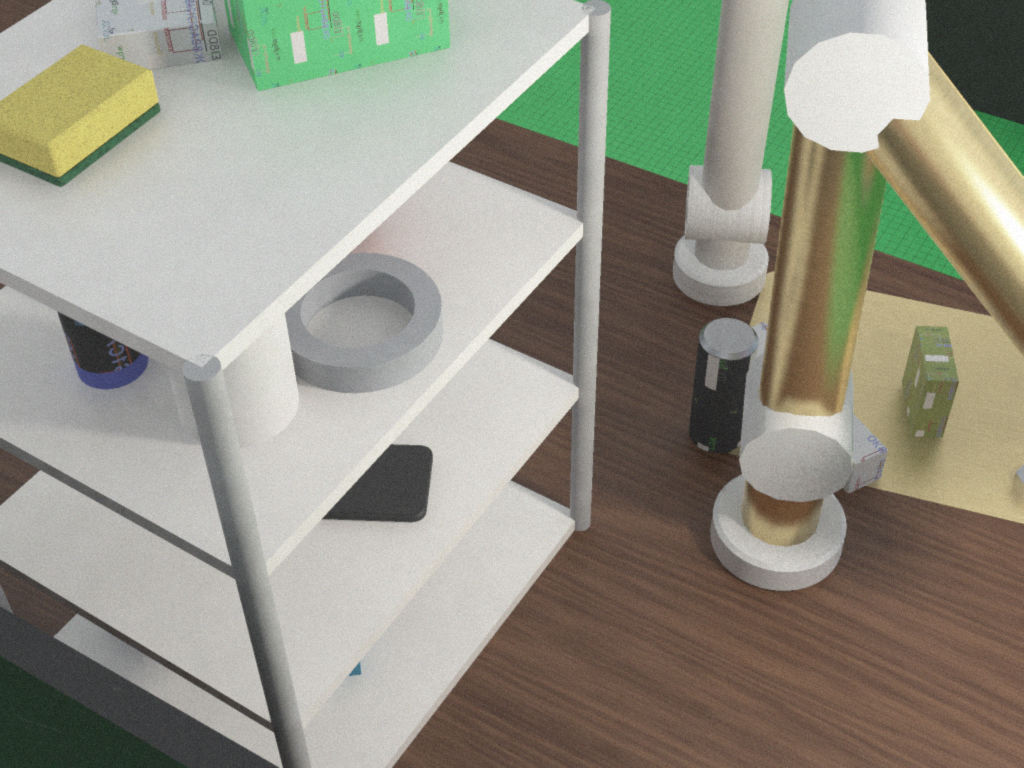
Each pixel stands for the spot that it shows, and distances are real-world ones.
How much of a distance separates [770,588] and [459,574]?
0.889ft

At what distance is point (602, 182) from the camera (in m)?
1.04

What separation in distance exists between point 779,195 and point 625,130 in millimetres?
337

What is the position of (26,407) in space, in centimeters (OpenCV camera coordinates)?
(-31.4, 1.5, 93.8)

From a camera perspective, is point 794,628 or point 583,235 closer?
point 583,235

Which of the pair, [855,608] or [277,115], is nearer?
[277,115]

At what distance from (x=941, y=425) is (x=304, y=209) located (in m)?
0.79

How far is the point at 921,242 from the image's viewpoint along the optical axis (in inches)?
100.15

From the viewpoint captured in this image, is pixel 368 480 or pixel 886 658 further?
pixel 886 658

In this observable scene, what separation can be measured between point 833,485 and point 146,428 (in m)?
0.55

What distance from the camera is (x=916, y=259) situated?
2.51 metres

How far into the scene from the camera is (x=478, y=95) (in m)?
0.87

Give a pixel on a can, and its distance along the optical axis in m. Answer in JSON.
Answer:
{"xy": [721, 384], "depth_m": 1.305}

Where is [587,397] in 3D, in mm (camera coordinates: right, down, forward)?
(62, 11, 1190)

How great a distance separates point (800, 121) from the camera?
0.93 meters

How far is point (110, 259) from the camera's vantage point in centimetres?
77.4

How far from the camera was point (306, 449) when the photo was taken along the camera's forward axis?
909 mm

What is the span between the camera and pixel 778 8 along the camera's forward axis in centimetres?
123.5
